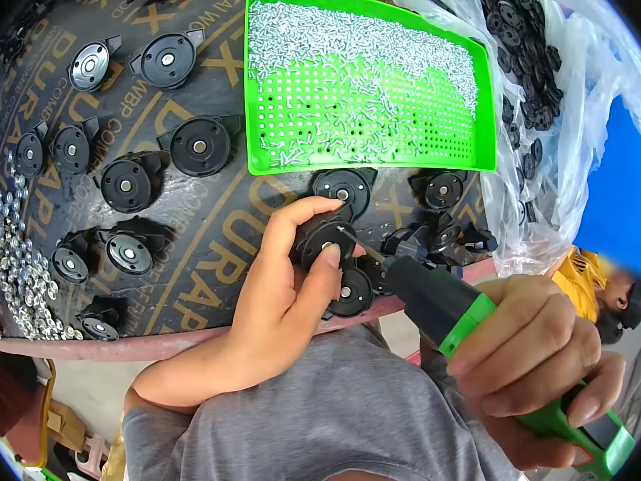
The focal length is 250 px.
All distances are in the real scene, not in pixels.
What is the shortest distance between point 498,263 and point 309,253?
303 millimetres

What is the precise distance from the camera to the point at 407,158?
203 millimetres

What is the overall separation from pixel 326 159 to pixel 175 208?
4.94 inches

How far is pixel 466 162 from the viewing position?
22.6cm

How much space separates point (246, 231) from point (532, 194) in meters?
0.439

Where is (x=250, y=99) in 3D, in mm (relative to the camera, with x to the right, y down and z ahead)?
(-49, -101, 151)

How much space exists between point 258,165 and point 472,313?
15.9 cm

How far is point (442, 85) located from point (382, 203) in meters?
0.144

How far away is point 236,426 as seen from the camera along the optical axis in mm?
143

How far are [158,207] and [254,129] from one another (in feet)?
0.319

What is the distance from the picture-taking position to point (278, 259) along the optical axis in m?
0.145

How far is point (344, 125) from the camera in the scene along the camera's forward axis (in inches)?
6.97

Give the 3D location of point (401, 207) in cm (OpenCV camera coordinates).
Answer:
(8.0, -3.3, 23.1)

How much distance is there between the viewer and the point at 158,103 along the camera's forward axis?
139mm

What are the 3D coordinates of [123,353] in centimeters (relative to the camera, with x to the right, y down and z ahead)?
(-20.6, 11.8, 17.5)

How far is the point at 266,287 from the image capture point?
0.463 feet

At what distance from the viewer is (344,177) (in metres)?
0.186

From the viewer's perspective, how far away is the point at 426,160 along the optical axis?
211 millimetres
